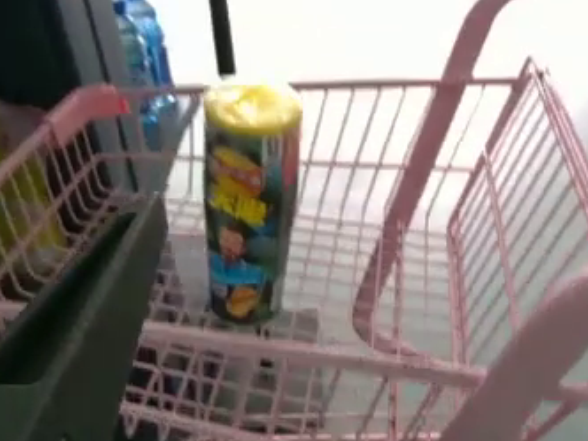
> The yellow lid — how long is it (cm)? Leave out the unit.
6.4
